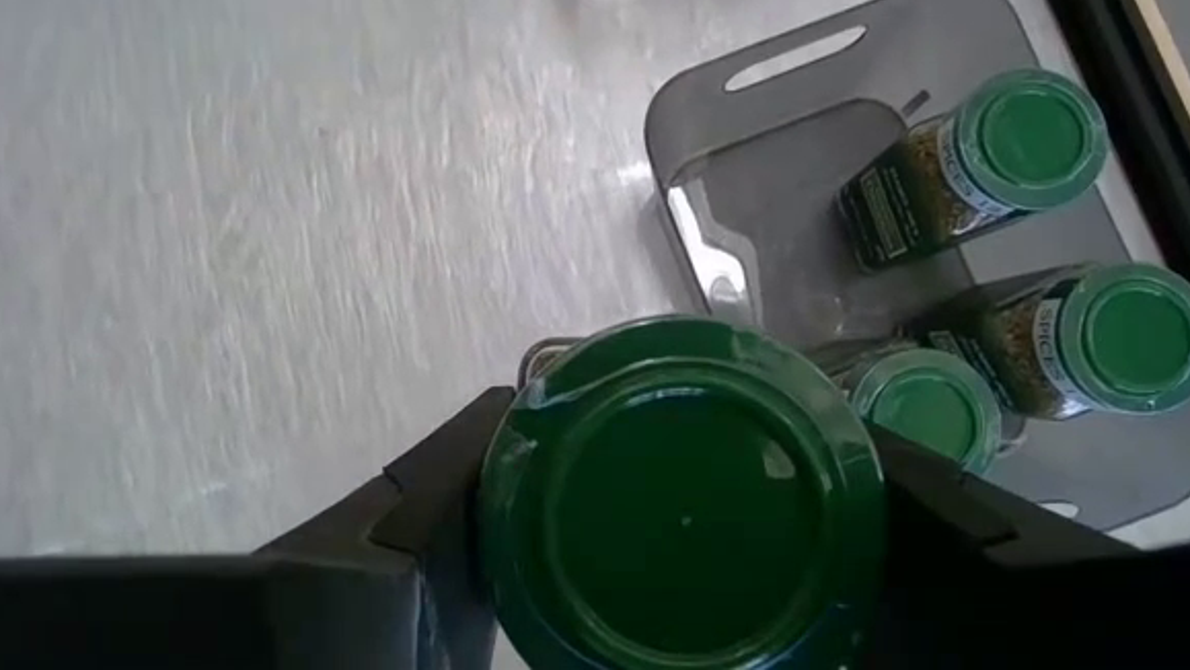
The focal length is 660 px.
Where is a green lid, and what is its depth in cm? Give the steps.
Pixel: (923, 395)
Opposite edges: (869, 368), (1000, 432)
Apparent size = √((1000 − 869)² + (432 − 368)²) = 146 px
Actual size ≈ 4.0 cm
Distance = focal length × actual size / apparent size = 660 × 4.0 / 146 = 18.1 cm
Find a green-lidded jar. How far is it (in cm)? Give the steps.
Pixel: (683, 508)
Opposite edges: (481, 492), (880, 492)
Apparent size = 880 − 481 = 399 px
Actual size ≈ 4.5 cm
Distance = focal length × actual size / apparent size = 660 × 4.5 / 399 = 7.4 cm
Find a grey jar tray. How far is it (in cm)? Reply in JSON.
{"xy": [759, 146], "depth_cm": 31.6}
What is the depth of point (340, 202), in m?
0.33
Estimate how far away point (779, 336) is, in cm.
30.7
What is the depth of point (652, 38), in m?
0.33
